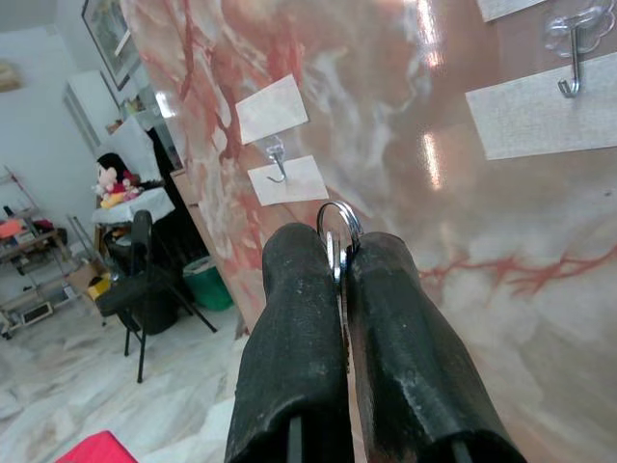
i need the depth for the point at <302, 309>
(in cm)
Approximately 6.6 centimetres.
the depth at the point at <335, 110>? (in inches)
9.9 inches.
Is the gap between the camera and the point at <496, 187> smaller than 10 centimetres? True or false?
False
